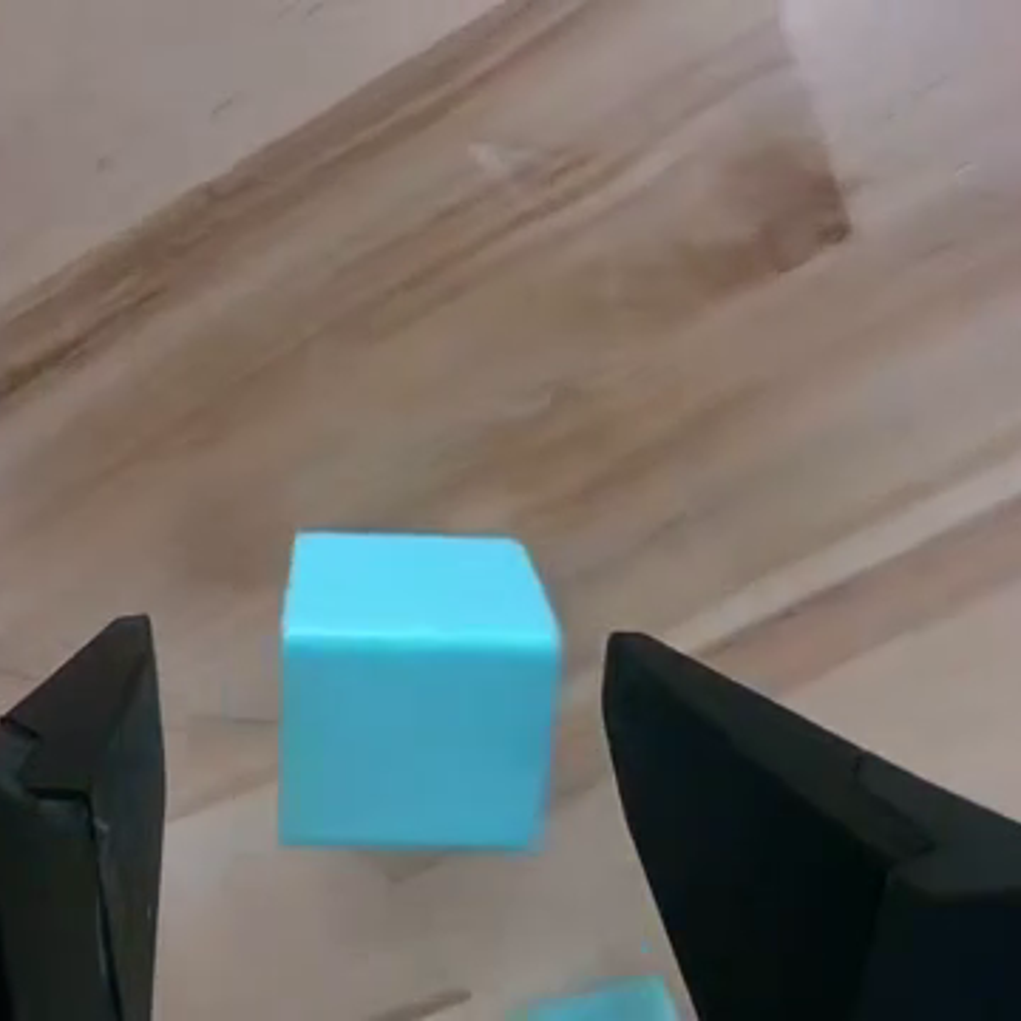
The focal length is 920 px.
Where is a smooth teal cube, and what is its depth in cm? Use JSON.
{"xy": [421, 642], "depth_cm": 9.7}
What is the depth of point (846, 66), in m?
0.108
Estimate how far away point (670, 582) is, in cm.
13.2
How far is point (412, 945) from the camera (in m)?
0.156
